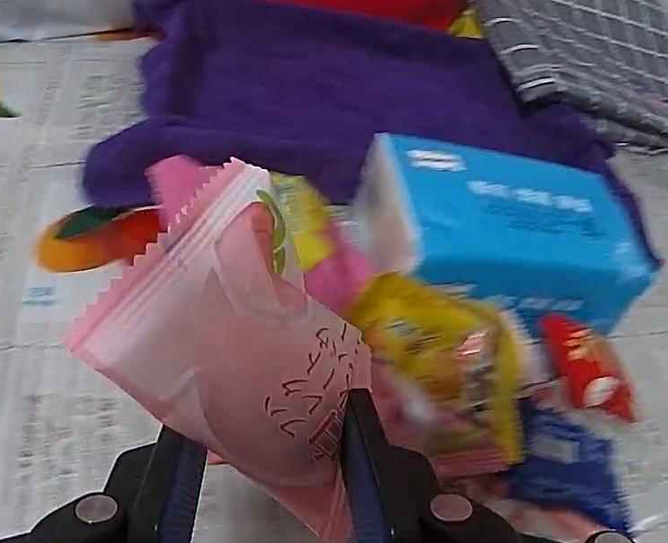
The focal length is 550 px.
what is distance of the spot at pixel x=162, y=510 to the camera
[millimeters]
It's 72 mm away.
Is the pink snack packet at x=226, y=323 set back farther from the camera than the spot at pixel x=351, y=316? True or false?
False
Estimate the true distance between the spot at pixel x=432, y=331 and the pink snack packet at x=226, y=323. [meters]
Approximately 0.121 m.
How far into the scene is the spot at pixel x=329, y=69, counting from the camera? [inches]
I'd estimate 16.6 in.
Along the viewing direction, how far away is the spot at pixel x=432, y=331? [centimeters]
Its depth is about 20.0 cm.
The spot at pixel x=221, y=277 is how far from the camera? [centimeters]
Depth: 9.3 cm.
